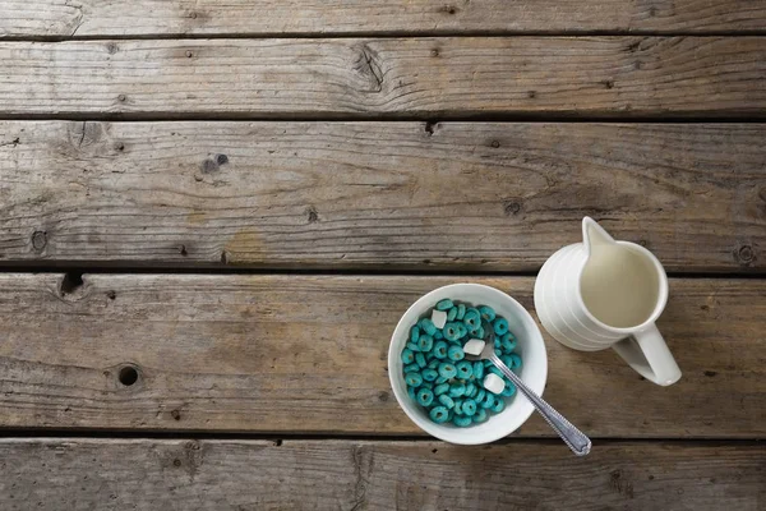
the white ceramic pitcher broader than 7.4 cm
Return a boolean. true
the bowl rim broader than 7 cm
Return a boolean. true
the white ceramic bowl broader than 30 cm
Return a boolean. false
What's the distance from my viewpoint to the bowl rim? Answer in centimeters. About 99.3 cm.
